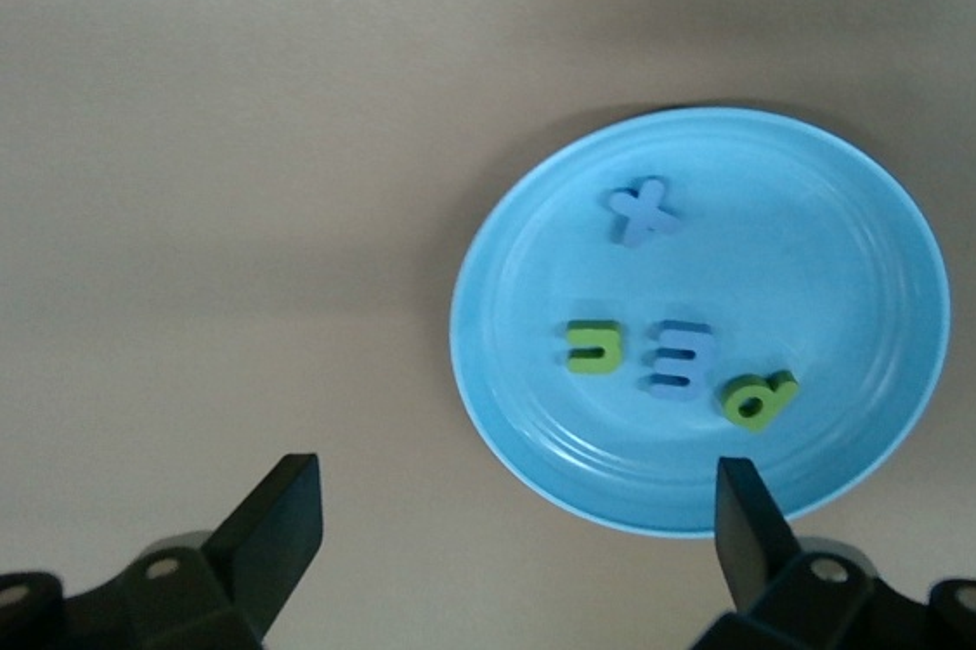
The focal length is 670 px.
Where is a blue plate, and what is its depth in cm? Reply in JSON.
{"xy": [772, 238], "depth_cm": 28.0}
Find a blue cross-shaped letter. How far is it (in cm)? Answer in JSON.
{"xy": [642, 203], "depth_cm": 27.2}
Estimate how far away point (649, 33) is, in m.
0.26
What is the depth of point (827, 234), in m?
0.28
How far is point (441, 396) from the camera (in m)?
0.32
